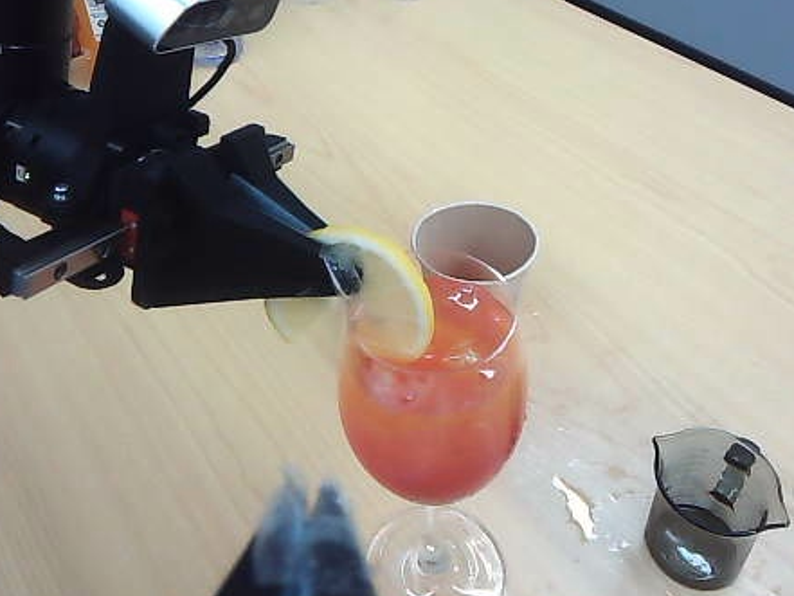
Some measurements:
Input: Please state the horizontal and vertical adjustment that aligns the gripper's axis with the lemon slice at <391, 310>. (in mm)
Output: Right 7 millimetres, down 117 millimetres.
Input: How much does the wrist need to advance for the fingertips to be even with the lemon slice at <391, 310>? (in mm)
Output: 172 millimetres.
